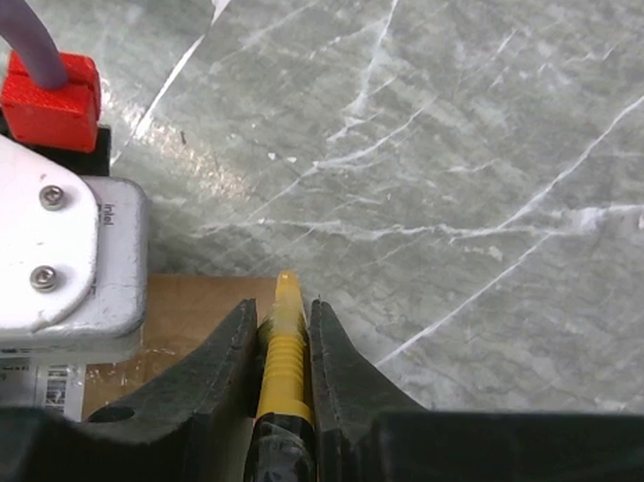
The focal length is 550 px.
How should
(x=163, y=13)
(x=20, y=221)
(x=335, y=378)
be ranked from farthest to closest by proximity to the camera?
(x=163, y=13), (x=20, y=221), (x=335, y=378)

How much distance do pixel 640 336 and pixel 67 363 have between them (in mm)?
295

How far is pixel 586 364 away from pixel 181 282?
223mm

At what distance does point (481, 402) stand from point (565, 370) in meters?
0.049

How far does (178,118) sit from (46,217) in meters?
0.187

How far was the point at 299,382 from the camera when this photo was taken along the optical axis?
0.105 metres

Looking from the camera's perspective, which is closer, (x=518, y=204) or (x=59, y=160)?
(x=59, y=160)

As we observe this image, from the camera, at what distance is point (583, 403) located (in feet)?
0.988

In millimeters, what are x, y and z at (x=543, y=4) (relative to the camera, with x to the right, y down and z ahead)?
(123, -132, 309)

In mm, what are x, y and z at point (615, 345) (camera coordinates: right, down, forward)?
(161, 57, 304)

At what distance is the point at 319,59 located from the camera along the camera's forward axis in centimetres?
30.0

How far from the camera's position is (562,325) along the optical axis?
11.90 inches

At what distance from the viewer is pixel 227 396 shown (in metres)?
0.084

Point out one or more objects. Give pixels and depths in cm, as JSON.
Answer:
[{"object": "cardboard", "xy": [195, 313], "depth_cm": 21.9}]

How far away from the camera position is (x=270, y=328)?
137 millimetres

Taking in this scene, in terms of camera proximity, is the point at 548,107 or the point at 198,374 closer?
the point at 198,374

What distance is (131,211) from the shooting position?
0.425ft

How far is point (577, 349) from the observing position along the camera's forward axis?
0.992 feet
